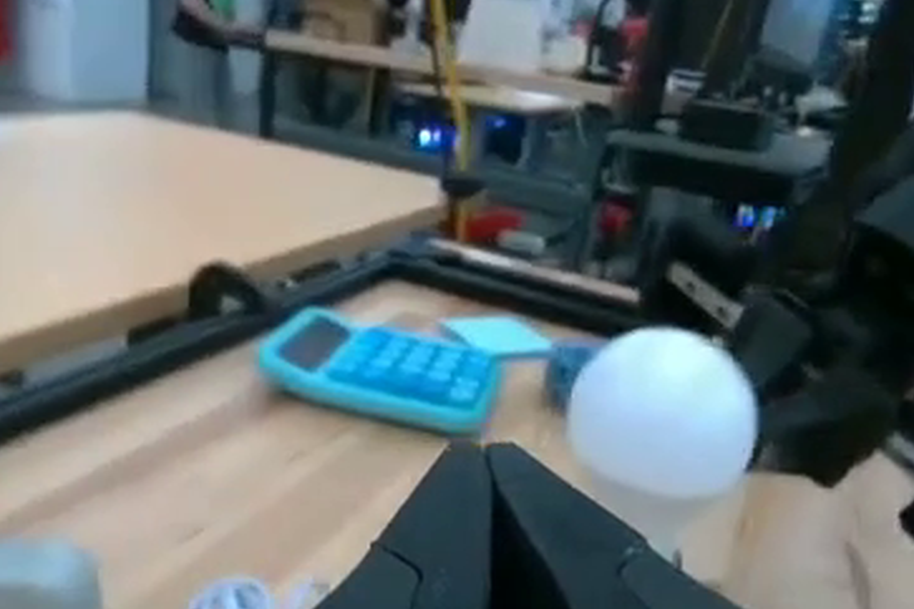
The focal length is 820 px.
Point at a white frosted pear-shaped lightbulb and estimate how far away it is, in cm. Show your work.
Pixel: (665, 401)
Endpoints: (589, 361), (729, 487)
Size in pixels = sqrt((729 - 589)^2 + (487 - 361)^2) = 188 px
Physical size: about 5.6 cm
Distance from the camera = focal length * physical size / size in pixels = 820 * 5.6 / 188 = 24.4 cm
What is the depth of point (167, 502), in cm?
40.4
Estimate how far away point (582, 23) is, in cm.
255.6
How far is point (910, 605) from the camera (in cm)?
40.2
